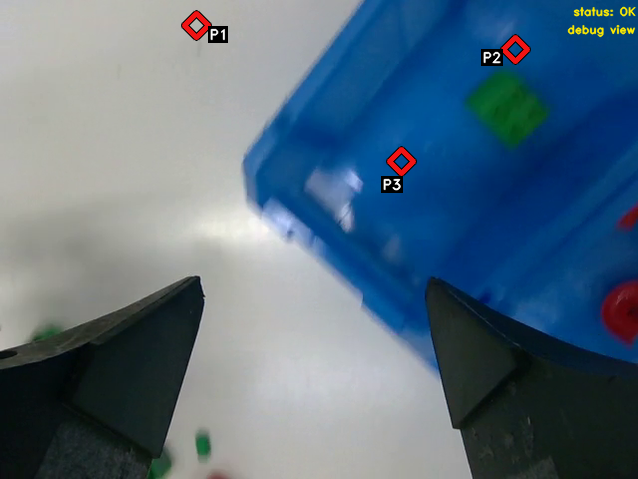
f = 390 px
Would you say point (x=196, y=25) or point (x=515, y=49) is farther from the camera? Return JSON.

{"value": "point (x=196, y=25)"}

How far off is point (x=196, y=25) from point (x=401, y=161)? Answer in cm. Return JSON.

{"value_cm": 20.4}

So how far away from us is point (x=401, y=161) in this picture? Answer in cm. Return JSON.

{"value_cm": 30.4}

